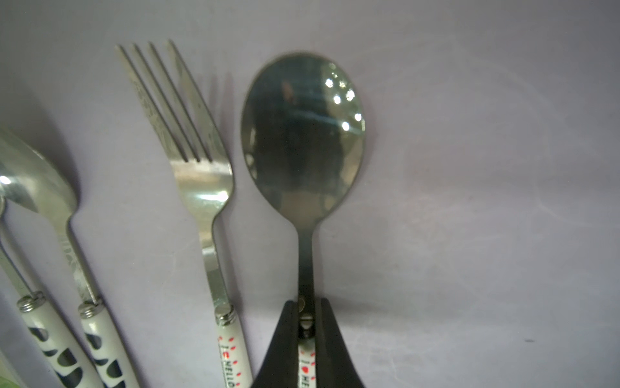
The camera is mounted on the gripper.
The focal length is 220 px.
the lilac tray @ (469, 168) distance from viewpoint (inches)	3
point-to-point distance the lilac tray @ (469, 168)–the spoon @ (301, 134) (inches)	2
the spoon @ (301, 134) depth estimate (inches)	3
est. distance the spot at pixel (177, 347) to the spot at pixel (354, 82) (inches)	6
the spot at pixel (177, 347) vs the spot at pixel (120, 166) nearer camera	spot at pixel (120, 166)
